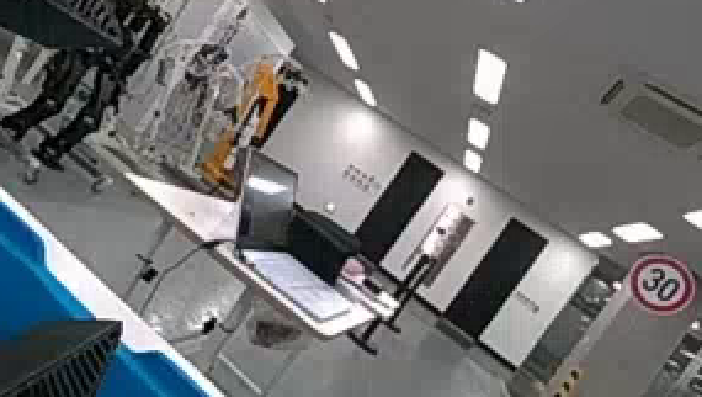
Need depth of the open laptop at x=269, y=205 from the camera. 1.3 m
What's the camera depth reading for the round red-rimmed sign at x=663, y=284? 4.4 m
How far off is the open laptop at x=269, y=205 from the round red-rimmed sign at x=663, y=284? 4.1 m
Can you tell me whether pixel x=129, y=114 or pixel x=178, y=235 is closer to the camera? Pixel x=178, y=235
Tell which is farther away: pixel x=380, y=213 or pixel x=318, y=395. Pixel x=380, y=213
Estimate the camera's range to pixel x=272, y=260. 1.3 m
